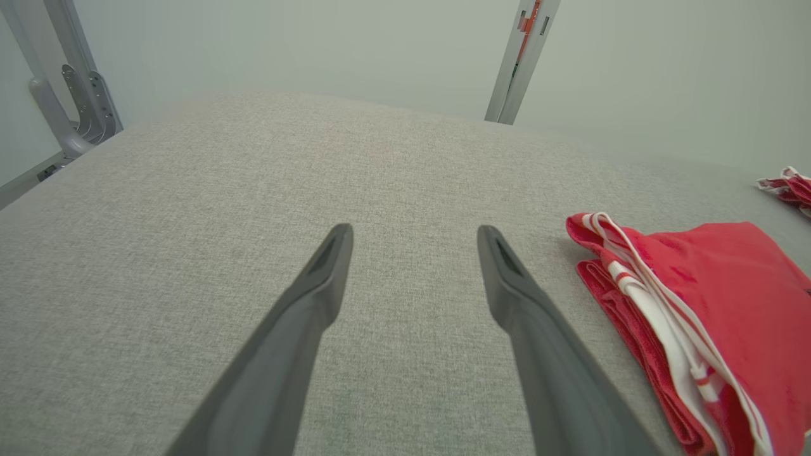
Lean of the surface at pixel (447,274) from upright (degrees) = 90
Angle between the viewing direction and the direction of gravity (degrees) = 45
